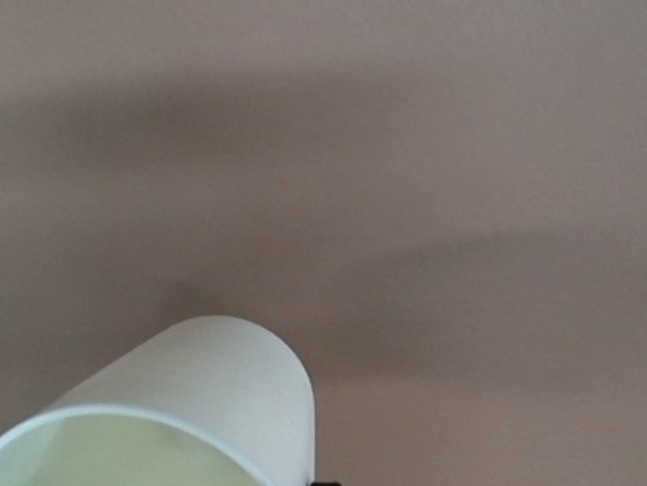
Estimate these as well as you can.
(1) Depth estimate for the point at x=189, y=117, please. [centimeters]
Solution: 24.9 centimeters
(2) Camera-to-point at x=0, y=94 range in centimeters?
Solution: 24.9 centimeters
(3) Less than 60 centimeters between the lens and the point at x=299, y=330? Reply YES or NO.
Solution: YES
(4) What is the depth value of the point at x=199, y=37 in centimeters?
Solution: 24.0 centimeters
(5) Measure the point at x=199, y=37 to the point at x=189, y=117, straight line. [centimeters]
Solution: 2.8 centimeters
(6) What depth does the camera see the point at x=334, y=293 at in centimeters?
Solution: 26.8 centimeters
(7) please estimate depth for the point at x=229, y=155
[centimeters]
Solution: 25.2 centimeters
